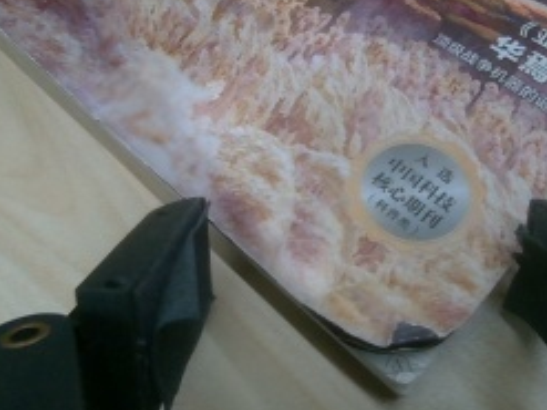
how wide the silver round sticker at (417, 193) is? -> 3 cm
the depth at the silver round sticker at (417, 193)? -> 12 cm
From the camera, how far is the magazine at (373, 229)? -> 12 cm
